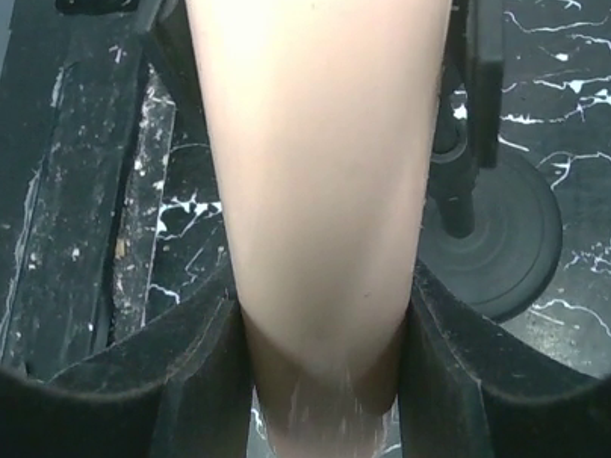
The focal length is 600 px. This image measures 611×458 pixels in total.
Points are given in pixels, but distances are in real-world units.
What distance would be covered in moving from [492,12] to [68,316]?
35.9cm

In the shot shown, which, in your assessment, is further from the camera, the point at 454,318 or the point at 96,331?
the point at 96,331

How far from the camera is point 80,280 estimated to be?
1.326 feet

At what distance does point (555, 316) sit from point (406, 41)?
0.933 feet

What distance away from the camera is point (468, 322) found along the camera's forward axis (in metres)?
0.097

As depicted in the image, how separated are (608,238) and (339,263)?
281mm

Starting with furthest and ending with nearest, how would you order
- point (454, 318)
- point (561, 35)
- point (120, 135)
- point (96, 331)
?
point (120, 135) > point (96, 331) > point (561, 35) > point (454, 318)

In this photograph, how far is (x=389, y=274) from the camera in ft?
0.315

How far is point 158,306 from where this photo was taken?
0.380 metres

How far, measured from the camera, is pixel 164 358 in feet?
0.264

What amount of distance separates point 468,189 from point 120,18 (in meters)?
0.308

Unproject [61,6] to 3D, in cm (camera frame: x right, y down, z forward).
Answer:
(-19.3, -17.6, 46.4)

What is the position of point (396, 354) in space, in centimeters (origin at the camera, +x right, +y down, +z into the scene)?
(1.3, 1.7, 8.4)

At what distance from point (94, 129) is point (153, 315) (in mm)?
148

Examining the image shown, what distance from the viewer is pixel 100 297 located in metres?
0.399

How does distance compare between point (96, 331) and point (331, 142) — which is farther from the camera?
point (96, 331)

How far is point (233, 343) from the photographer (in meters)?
0.097

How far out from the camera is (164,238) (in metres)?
0.392

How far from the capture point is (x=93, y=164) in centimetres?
42.4

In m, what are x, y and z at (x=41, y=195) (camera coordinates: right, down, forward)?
(-0.187, -0.024, 0.429)

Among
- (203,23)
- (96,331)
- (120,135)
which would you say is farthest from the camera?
(120,135)

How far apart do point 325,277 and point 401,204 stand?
16mm

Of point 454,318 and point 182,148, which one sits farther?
point 182,148
